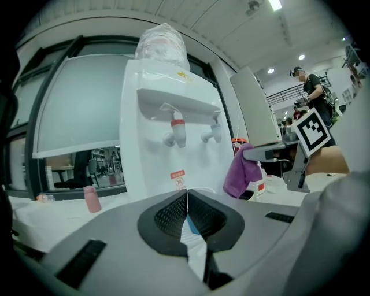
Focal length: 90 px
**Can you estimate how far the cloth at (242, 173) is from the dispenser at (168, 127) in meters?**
0.220 m.

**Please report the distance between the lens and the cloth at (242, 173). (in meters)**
0.203 m.

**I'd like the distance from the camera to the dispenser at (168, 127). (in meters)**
0.187 m.

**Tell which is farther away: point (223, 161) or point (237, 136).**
Point (237, 136).

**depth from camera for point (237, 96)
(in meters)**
1.244 m.

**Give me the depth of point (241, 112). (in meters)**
1.222 m.

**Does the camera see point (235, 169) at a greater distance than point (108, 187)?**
No.

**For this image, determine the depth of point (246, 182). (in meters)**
0.197 m.

